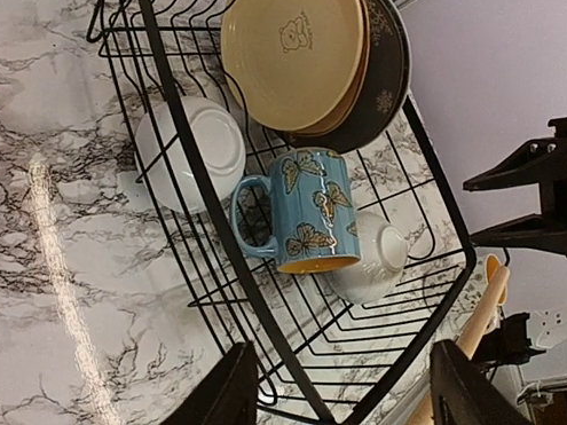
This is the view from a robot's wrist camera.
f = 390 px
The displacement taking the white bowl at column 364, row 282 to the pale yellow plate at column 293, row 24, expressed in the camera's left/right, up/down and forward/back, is 7.8 cm left, 28.4 cm up and 2.3 cm back.
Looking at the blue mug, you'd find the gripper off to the right in this shot.
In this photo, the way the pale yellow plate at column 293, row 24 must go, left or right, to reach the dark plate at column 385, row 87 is right.
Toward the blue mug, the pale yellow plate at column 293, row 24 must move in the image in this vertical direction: down.
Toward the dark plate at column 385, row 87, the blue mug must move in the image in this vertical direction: up.
